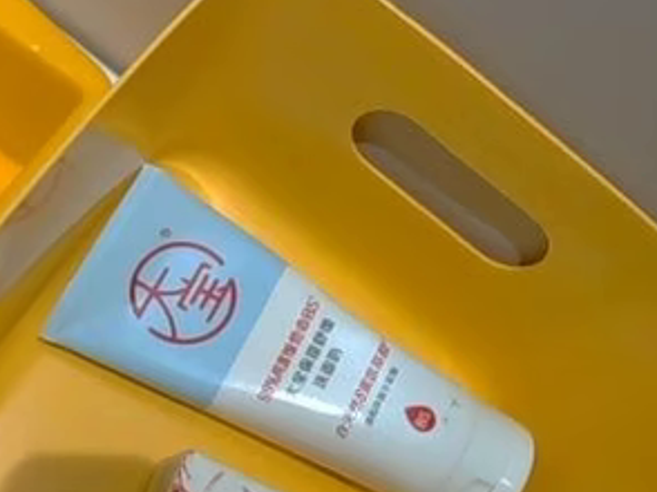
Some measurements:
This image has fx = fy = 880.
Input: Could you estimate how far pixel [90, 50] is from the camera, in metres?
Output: ~0.357 metres.
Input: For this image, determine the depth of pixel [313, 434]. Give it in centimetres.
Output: ~30.4 centimetres.
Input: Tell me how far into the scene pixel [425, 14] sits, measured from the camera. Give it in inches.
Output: ~10.7 inches.
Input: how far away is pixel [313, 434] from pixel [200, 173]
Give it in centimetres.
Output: ~11.4 centimetres.
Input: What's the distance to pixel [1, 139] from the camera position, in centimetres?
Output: ~30.9 centimetres.
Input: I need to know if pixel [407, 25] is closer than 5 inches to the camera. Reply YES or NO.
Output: NO.
